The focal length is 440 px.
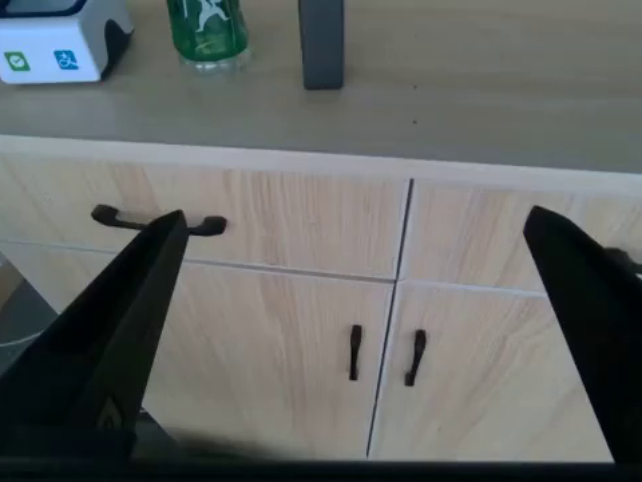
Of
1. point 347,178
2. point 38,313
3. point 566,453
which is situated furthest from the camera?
point 38,313

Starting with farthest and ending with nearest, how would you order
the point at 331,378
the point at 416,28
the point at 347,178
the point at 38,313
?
the point at 38,313, the point at 331,378, the point at 416,28, the point at 347,178

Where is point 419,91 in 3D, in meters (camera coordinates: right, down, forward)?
(0.087, -0.133, 0.386)

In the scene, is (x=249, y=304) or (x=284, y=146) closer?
(x=284, y=146)

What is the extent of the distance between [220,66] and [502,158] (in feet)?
0.871

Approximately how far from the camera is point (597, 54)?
421 millimetres

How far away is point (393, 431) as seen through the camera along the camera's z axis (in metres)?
0.853

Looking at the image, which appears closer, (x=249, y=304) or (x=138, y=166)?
(x=138, y=166)

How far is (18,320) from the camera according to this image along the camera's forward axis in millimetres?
1396

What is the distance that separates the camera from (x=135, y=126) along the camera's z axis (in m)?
0.375

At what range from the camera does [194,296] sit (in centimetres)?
51.9

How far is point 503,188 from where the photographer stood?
33.5cm

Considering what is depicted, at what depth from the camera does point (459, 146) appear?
341mm

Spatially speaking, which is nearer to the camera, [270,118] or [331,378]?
[270,118]

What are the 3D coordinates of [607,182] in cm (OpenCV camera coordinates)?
(21.6, -4.4, 32.3)

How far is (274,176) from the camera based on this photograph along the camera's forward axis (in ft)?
1.147

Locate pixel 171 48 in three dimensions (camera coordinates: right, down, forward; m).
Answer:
(-0.157, -0.201, 0.456)

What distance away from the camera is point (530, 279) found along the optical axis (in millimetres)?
419

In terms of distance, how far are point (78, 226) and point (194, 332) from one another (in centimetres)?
23.3

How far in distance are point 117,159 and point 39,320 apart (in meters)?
1.288

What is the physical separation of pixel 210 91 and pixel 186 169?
0.093 meters

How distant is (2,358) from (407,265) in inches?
56.28

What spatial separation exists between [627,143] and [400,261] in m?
0.206
